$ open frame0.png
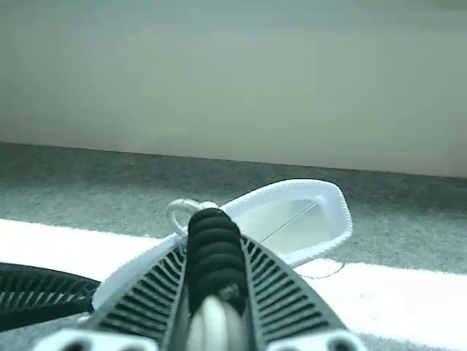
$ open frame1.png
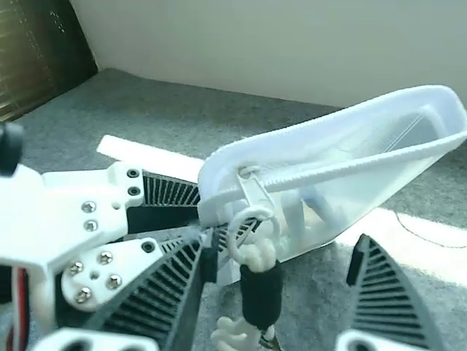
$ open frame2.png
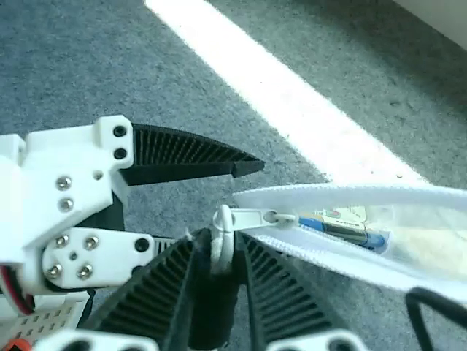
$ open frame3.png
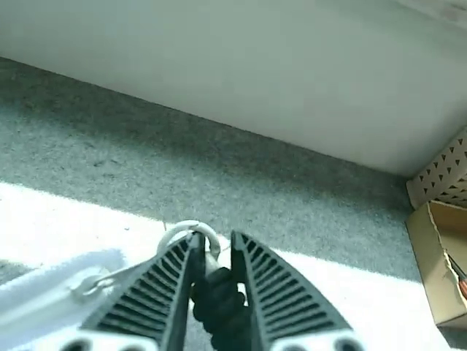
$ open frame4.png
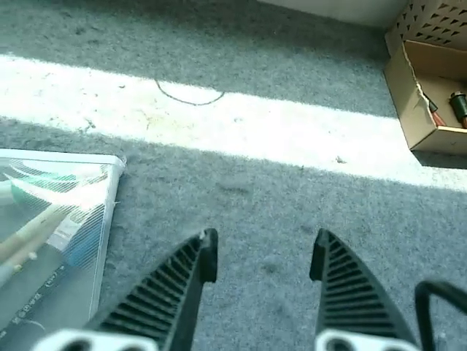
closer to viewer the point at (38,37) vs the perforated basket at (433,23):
The point at (38,37).
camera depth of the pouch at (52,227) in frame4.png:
0.285 metres.
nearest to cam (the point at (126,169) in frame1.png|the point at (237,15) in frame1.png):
The point at (126,169) in frame1.png.
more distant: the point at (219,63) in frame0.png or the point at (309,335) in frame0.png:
The point at (219,63) in frame0.png.
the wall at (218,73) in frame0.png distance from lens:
0.466 metres.
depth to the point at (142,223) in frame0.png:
0.422 metres.
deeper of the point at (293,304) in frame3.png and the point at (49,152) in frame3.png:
The point at (49,152) in frame3.png.
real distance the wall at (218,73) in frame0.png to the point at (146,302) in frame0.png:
0.419 metres.
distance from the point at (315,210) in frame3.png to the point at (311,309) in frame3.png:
0.365 metres.
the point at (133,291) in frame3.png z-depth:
0.092 metres.
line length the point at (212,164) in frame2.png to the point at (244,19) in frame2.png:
0.328 metres.
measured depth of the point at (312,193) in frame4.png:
0.367 metres.
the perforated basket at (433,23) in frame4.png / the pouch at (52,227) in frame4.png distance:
0.540 metres.
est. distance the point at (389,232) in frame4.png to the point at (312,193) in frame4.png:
0.096 metres.
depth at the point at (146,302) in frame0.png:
0.087 metres.
